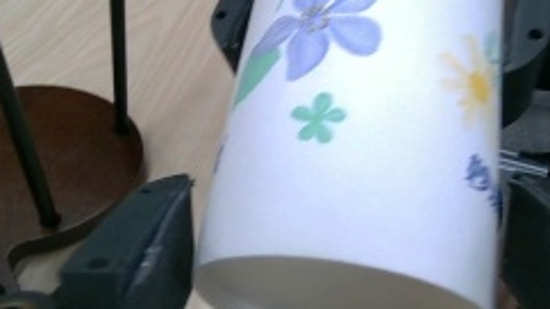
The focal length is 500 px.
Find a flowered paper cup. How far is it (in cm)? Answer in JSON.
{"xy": [346, 257], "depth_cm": 7.2}
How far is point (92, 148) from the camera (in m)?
0.24
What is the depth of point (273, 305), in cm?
9.6
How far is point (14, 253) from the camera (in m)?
0.20
